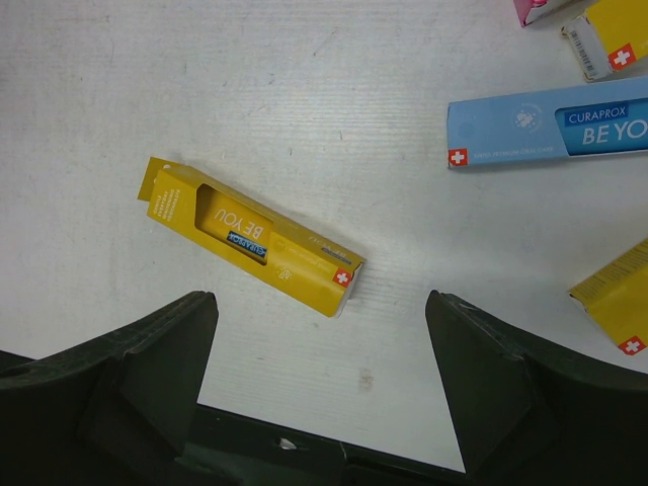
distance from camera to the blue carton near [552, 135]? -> ~212mm
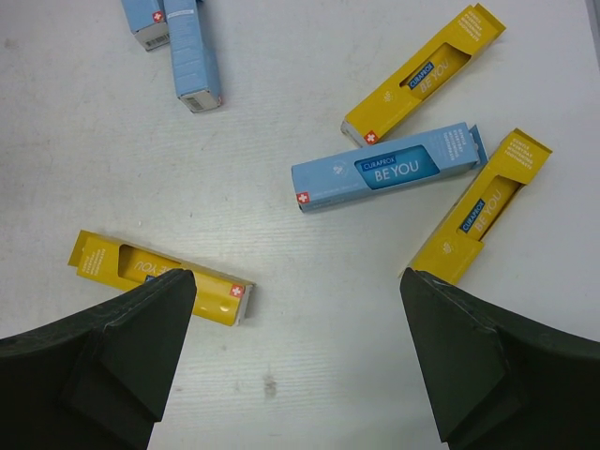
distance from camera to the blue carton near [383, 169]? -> ~326mm
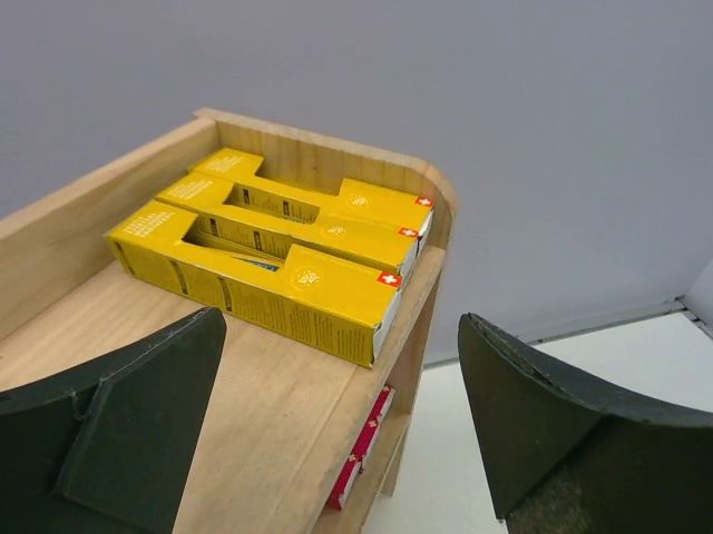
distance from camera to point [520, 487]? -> ~95mm
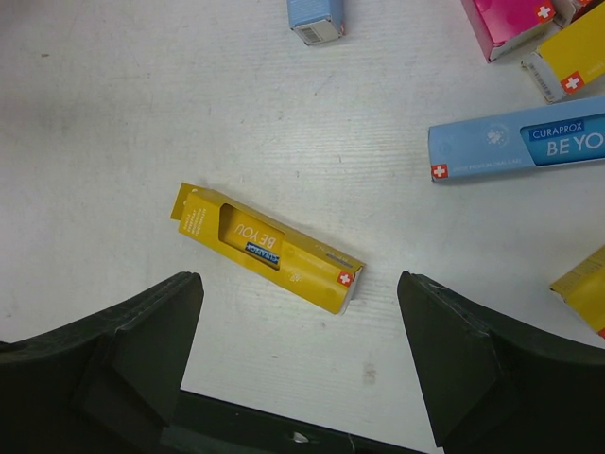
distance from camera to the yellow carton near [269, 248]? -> ~305mm
